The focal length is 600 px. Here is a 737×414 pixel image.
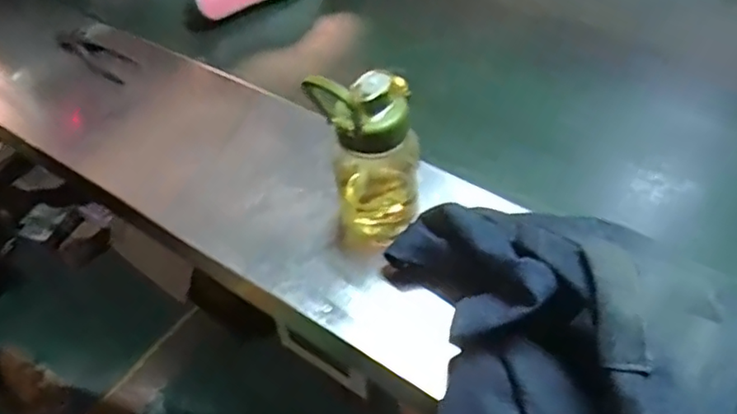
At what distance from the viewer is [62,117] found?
1644mm

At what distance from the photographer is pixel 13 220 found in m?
1.562

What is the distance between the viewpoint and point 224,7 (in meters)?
0.992

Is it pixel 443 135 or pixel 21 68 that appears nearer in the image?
pixel 443 135

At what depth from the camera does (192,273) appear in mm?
1264

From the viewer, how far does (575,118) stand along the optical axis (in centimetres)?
86.5

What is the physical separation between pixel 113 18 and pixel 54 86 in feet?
1.878

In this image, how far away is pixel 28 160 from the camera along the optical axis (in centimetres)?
155.1

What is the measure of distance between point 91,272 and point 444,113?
1144 mm

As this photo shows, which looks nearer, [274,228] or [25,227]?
[274,228]

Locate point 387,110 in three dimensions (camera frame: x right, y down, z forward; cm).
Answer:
(1.7, -8.9, 55.6)

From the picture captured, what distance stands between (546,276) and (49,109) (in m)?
1.521

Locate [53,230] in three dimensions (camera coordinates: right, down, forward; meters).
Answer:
(-0.826, 0.061, 1.586)

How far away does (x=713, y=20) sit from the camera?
870 millimetres

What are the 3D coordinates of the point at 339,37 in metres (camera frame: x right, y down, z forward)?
(-0.051, -0.295, 1.050)

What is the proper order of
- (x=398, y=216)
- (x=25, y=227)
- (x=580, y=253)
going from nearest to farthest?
(x=580, y=253) < (x=398, y=216) < (x=25, y=227)

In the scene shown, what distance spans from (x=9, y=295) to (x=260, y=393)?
0.732 m

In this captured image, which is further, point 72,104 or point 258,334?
point 72,104

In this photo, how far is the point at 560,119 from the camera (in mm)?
863

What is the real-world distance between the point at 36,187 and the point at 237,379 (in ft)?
2.492

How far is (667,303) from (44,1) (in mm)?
1431

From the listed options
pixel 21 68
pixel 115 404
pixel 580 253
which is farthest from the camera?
pixel 21 68

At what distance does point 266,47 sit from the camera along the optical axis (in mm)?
1045
